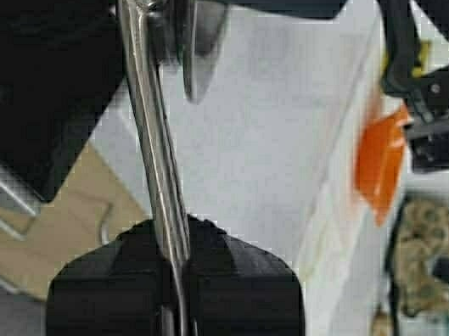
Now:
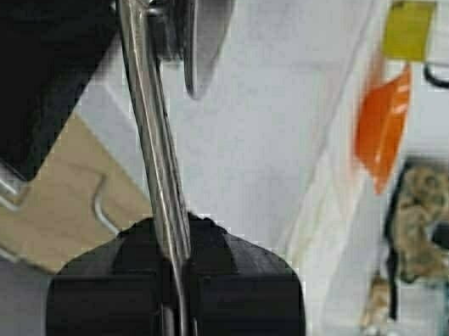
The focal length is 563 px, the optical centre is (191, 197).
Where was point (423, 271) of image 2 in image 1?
[425, 304]
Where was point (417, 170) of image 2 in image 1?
[416, 203]
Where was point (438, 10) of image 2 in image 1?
[431, 51]
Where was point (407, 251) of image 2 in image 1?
[408, 285]
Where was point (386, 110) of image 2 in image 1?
[386, 144]
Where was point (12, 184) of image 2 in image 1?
[31, 204]
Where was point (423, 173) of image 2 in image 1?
[422, 207]
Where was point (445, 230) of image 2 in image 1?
[445, 264]
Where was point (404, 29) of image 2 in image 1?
hidden
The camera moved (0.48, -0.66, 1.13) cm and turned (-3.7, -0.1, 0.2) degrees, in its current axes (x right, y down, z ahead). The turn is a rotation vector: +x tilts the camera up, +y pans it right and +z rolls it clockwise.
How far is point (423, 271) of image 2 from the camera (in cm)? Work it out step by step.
Match in image 1: (425, 304)
Lens distortion: small
Corrected for the turn = (425, 304) rotated by (3.7, 0.1, -0.2) degrees = (424, 266)
Shift in y = 266 − 271 = -5 px, too small to triangulate
Depth ≈ 127.2 cm
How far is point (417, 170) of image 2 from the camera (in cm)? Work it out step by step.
Match in image 1: (416, 203)
Lens distortion: small
Corrected for the turn = (416, 203) rotated by (3.7, 0.1, -0.2) degrees = (417, 166)
Shift in y = 166 − 170 = -4 px, too small to triangulate
Depth ≈ 130.4 cm
